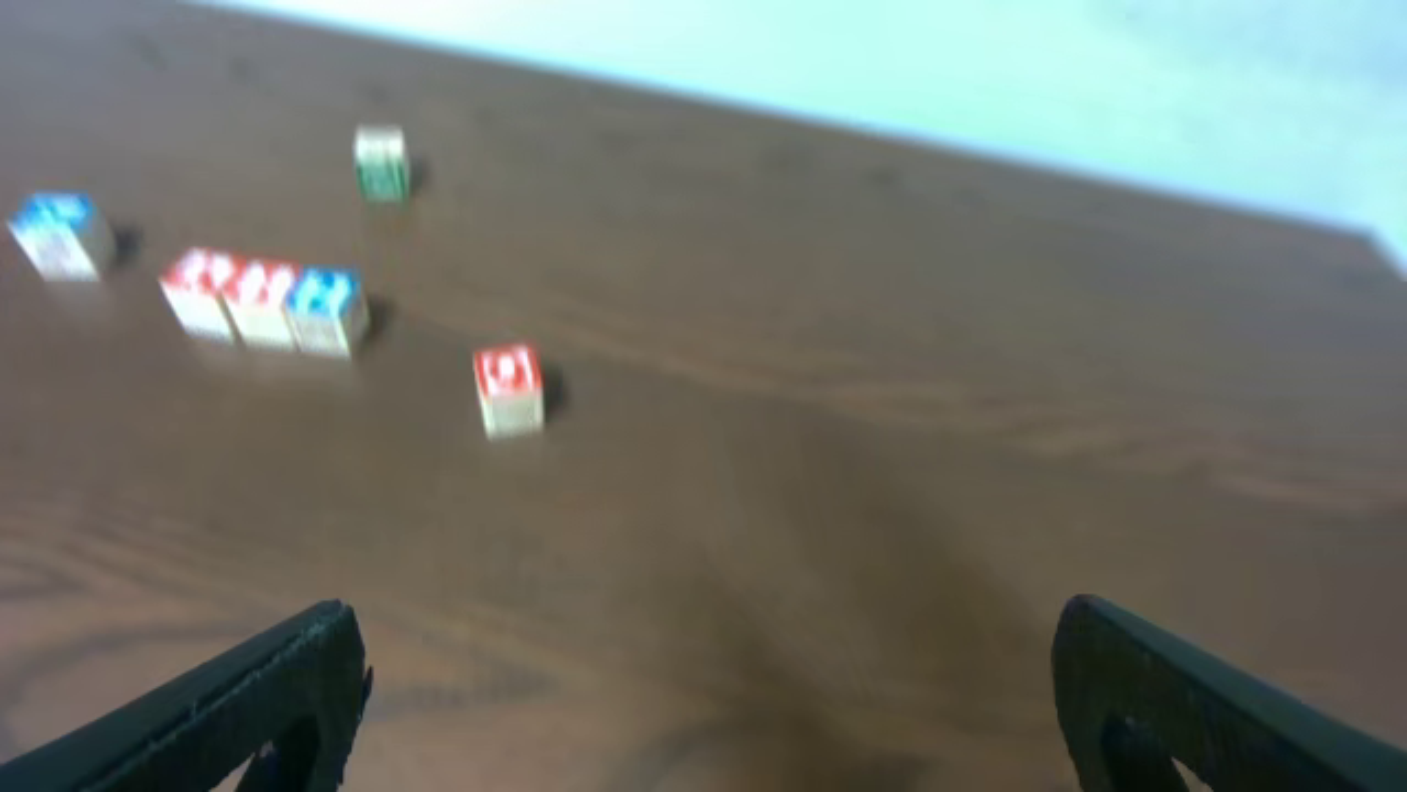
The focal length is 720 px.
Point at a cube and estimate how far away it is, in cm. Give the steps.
Pixel: (506, 364)
Opposite edges: (503, 345), (518, 434)
Apparent span = √((518 - 503)² + (434 - 345)²) = 90 px
True span ≈ 4.6 cm
Distance = focal length × true span / apparent span = 720 × 4.6 / 90 = 36.8 cm
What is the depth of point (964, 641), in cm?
32.3
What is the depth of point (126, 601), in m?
0.287
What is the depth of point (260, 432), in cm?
34.7
